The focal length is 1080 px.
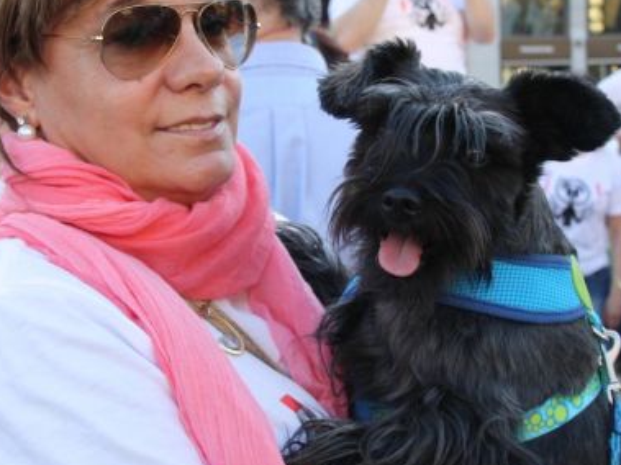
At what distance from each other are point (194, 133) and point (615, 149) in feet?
18.2

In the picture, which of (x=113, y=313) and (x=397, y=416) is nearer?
(x=113, y=313)

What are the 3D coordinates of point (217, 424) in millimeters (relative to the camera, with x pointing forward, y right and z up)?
(1487, -128, -263)

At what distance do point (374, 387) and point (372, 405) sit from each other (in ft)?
0.11

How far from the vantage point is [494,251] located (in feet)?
6.19

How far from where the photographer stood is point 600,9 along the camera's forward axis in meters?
44.0

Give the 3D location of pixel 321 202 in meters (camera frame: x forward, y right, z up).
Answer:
(3.04, 0.03, 0.09)

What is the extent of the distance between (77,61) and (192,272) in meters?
0.38

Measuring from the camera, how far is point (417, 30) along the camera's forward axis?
5.04 meters

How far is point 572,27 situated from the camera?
4330 cm

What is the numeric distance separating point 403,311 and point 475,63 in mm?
37990

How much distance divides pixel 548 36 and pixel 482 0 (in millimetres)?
39831

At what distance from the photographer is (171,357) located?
1.52m

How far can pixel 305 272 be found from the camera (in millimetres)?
2281

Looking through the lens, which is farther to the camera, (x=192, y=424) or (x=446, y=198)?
(x=446, y=198)

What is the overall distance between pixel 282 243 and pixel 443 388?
56 cm

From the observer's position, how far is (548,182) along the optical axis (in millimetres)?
6449

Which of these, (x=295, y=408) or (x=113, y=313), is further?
(x=295, y=408)

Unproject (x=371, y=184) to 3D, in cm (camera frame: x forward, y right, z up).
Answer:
(194, 11, 9)

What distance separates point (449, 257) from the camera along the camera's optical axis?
186 centimetres

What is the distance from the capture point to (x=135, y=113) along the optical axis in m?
1.66
